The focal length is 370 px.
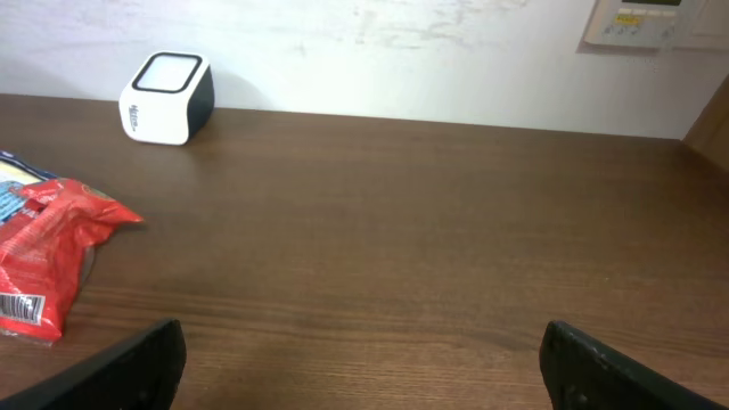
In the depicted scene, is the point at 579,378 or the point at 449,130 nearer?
the point at 579,378

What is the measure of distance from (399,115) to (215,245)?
383 mm

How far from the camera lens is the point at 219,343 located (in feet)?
0.87

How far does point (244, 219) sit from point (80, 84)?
0.45m

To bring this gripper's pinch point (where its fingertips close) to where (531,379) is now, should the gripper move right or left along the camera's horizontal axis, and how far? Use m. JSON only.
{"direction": "right", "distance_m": 0.120}

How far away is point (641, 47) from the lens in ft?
1.78

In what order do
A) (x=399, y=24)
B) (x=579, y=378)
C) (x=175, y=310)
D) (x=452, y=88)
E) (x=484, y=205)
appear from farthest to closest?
(x=452, y=88) > (x=399, y=24) > (x=484, y=205) > (x=175, y=310) > (x=579, y=378)

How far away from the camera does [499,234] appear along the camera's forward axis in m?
0.39

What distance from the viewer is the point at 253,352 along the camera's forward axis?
262 mm

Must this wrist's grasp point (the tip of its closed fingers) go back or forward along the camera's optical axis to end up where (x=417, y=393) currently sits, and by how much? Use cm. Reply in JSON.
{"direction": "forward", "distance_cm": 15.1}

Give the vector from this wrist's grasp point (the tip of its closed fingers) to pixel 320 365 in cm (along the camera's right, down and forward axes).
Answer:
(-2.8, 7.8, 16.2)

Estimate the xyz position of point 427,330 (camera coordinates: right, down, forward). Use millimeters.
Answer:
(52, 99, 286)

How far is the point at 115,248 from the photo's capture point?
0.33 meters

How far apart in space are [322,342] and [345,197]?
187 mm

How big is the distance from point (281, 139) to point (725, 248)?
54.4cm

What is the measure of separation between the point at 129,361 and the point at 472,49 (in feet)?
1.92

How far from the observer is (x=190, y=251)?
0.34 meters

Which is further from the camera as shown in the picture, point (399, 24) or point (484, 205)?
point (399, 24)

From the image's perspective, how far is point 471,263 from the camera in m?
0.35

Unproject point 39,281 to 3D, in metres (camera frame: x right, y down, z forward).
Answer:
(-0.230, 0.056, 0.262)

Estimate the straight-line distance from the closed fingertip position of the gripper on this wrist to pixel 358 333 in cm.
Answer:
19.6

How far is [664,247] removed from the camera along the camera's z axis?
1.288 feet

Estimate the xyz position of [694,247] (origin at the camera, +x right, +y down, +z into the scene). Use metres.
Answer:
(0.361, 0.048, 0.397)

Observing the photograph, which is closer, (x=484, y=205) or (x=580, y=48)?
(x=484, y=205)

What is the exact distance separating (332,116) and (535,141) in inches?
12.99

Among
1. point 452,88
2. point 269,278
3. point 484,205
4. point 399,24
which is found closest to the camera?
point 269,278

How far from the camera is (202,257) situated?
33.2 cm
